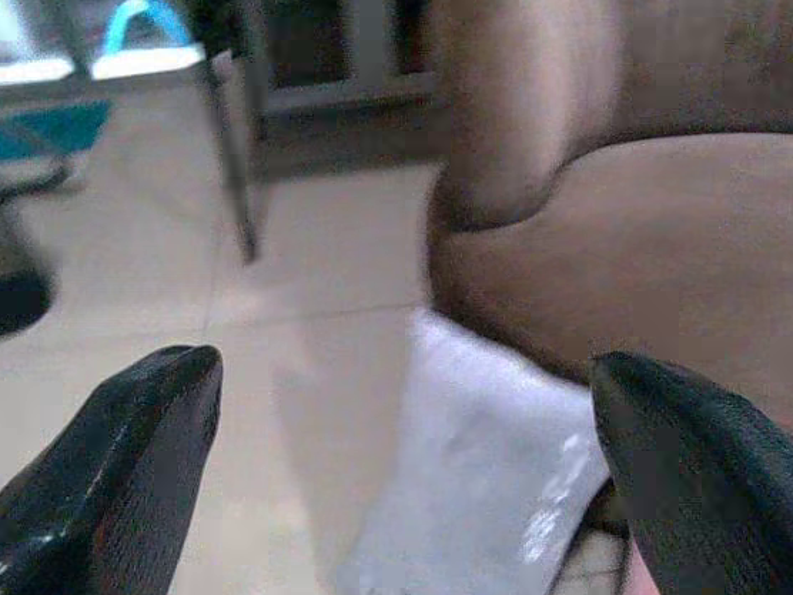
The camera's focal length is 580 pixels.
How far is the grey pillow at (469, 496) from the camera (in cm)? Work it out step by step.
Actual span ≈ 19.6 cm
Edges: (394, 474), (575, 528)
Span in pixels = √((575 − 394)² + (528 − 474)²) = 189 px
Depth = focal length × actual span / span in pixels = 580 × 19.6 / 189 = 60.1 cm
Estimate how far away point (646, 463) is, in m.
0.085
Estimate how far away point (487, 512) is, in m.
0.586
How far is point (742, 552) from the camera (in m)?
0.064
